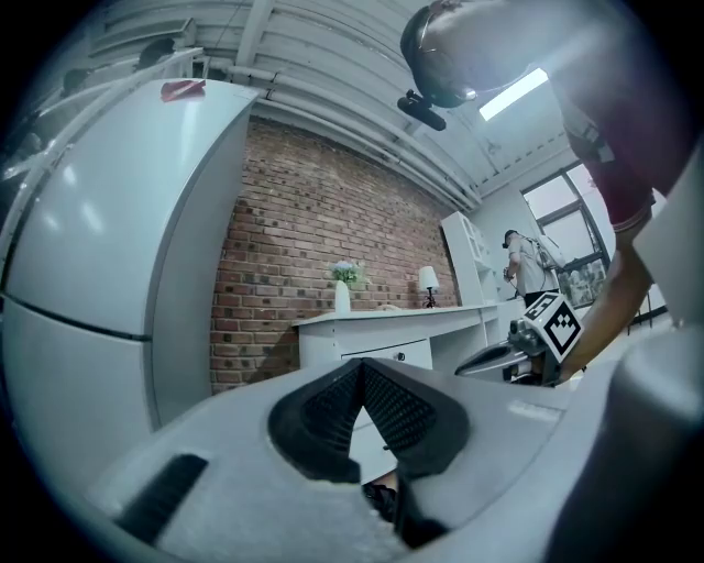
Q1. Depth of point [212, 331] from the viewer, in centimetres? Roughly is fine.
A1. 60cm

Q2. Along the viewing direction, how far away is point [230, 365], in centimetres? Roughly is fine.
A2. 60cm

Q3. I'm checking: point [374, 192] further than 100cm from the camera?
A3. yes

